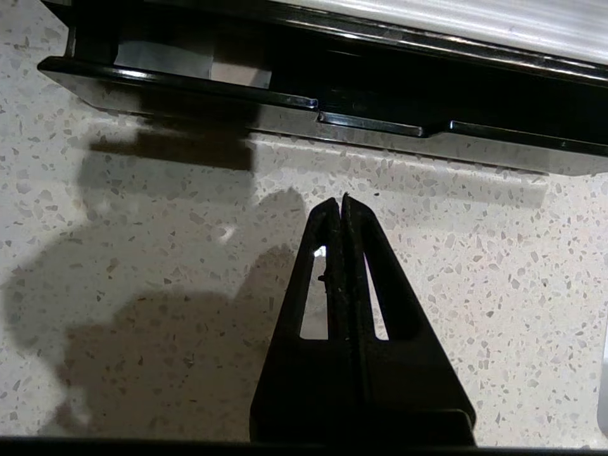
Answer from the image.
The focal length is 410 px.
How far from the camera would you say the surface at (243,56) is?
around 15.2 cm
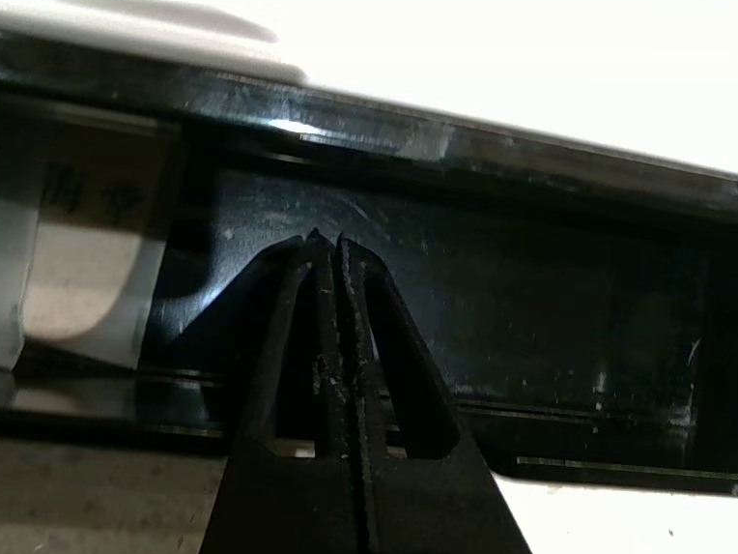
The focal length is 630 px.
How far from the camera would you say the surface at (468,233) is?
around 15.0 cm
